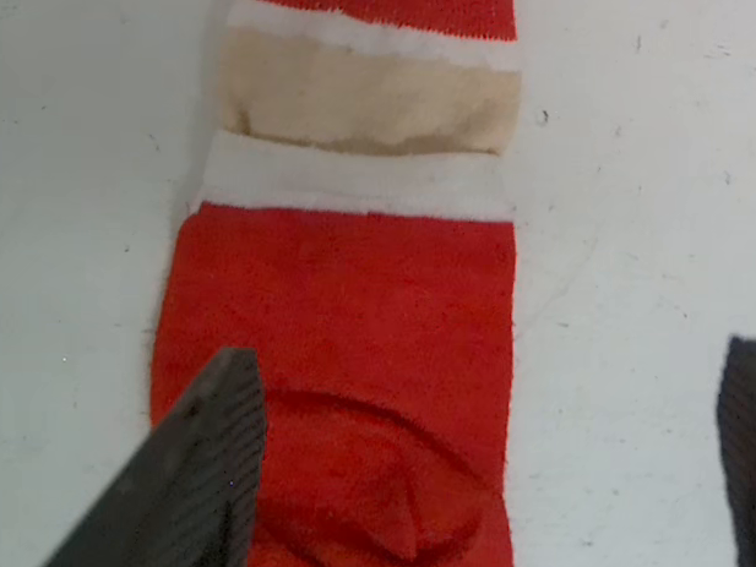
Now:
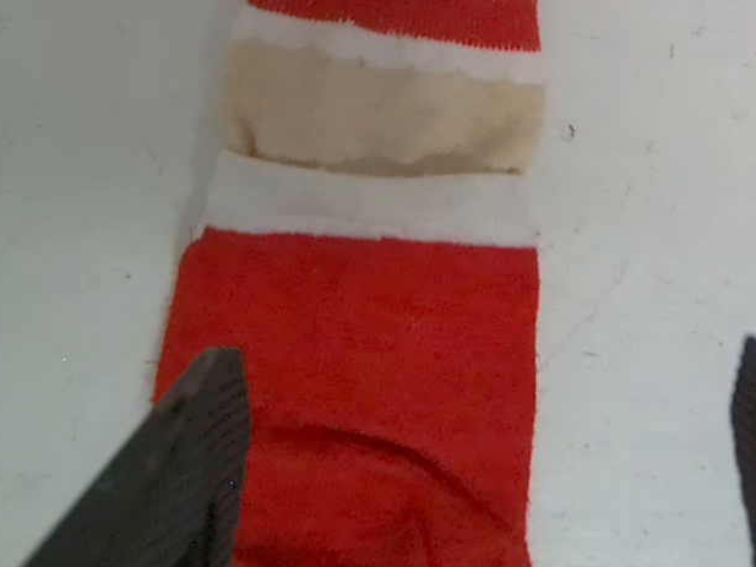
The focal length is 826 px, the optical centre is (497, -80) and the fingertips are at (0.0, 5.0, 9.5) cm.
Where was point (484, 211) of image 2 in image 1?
[464, 188]
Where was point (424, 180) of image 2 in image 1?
[408, 159]
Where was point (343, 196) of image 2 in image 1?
[332, 173]
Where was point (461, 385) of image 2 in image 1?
[442, 351]
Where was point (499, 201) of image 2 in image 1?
[478, 179]
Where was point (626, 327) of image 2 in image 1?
[597, 299]
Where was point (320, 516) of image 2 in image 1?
[309, 474]
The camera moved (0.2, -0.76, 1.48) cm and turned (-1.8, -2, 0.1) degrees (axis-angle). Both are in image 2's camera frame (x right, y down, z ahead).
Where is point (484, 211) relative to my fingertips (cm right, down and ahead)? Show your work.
Same point in image 1: (464, 188)
Lens distortion: small
Without the rotation = (464, 188) rotated by (1.8, 2, -0.1) degrees = (493, 159)
Parallax in y = 159 - 211 = -52 px
Pixels from centre = 159 - (-80) = 239 px
Depth = (focal length · move down - pixels from centre · move ahead) / parallax = (826 · (-0.76) - 239 · 1.48) / (-52) = (-627.76 - 353.72) / (-52) = -981.48 / (-52) = 18.9 cm
Right of the camera ≈ -0.3 cm
Down from the camera ≈ 6.2 cm
Offset = (right, down, depth) - fingertips = (-0.3, 6.2, 18.9) - (0.0, 5.0, 9.5) = (-0.3, 1.2, 9.4) cm
Between the fingers? no
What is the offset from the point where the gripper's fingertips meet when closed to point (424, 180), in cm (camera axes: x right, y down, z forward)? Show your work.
Same point in image 1: (408, 159)
Lens distortion: small
Without the rotation = (408, 159) rotated by (1.8, 2, -0.1) degrees = (438, 131)
Parallax in y = 131 - 180 = -49 px
Pixels from centre = 131 - (-80) = 211 px
Depth = (focal length · move down - pixels from centre · move ahead) / parallax = (826 · (-0.76) - 211 · 1.48) / (-49) = (-627.76 - 312.28) / (-49) = -940.04 / (-49) = 19.2 cm
Right of the camera ≈ -1.7 cm
Down from the camera ≈ 5.7 cm
Offset = (right, down, depth) - fingertips = (-1.7, 5.7, 19.2) - (0.0, 5.0, 9.5) = (-1.7, 0.7, 9.7) cm
Between the fingers? no
